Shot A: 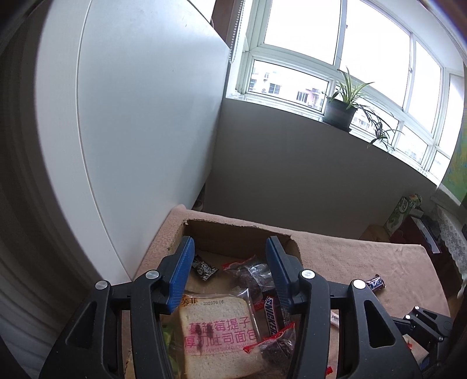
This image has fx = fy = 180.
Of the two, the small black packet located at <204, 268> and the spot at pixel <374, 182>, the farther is the spot at pixel <374, 182>.
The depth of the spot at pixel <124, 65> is 11 cm.
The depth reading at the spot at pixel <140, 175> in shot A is 21 cm.
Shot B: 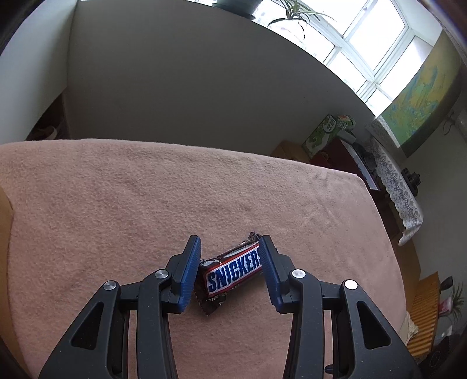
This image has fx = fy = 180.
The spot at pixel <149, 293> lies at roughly 6 cm from the camera.
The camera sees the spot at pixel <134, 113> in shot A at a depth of 16 cm.
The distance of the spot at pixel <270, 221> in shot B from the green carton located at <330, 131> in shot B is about 78 cm.
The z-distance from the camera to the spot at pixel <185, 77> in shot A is 26 cm.
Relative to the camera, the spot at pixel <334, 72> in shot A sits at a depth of 101 cm.
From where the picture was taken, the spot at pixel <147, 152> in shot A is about 22 cm away.
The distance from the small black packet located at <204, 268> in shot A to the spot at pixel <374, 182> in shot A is 91 cm.
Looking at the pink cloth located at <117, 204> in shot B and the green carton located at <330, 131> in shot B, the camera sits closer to the pink cloth.
